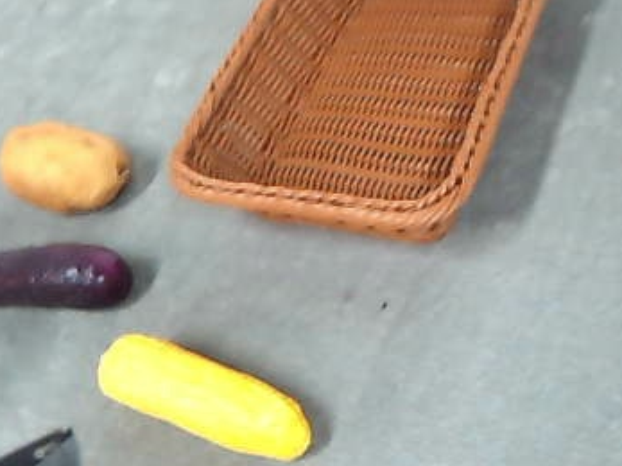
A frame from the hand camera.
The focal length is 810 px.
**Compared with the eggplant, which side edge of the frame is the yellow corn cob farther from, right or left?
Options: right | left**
left

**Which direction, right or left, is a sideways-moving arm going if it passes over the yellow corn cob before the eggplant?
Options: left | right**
left

